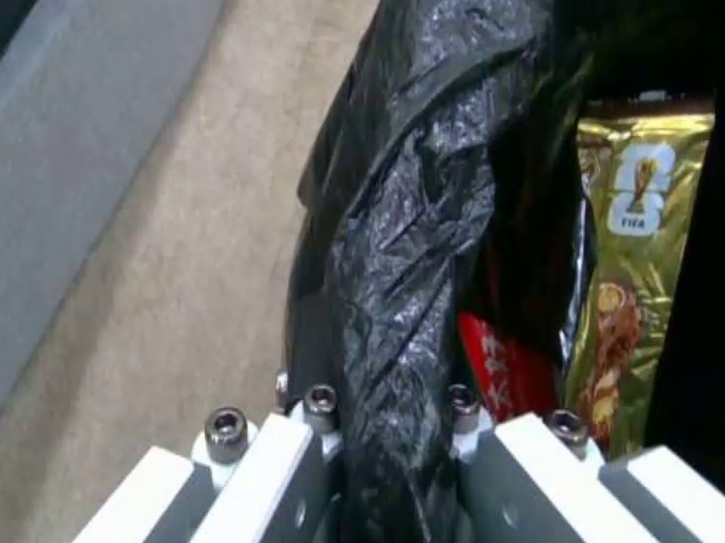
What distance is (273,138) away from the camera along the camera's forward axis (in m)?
0.56

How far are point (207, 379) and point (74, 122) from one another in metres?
0.21

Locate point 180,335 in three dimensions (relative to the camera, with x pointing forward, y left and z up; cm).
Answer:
(46.2, 18.0, -4.7)

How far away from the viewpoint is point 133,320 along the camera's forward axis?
464 millimetres

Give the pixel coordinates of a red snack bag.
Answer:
[506, 373]

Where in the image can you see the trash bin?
(417, 244)

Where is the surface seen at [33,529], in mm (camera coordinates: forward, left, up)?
(387, 282, -166)

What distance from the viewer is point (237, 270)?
49.3 cm

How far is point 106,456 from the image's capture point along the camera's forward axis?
414 millimetres

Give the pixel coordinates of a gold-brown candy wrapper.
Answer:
[633, 263]

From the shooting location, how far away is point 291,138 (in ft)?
1.85

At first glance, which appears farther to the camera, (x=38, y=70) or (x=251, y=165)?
(x=251, y=165)

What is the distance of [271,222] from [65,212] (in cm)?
19.9

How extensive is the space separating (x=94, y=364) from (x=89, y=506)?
0.10m

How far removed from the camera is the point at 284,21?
64.0 cm

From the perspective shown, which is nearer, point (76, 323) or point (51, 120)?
point (51, 120)

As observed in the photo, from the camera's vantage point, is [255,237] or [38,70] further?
[255,237]

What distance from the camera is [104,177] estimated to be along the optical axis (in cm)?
46.6

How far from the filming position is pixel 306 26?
2.088 ft

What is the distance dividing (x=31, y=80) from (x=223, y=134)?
0.23 m
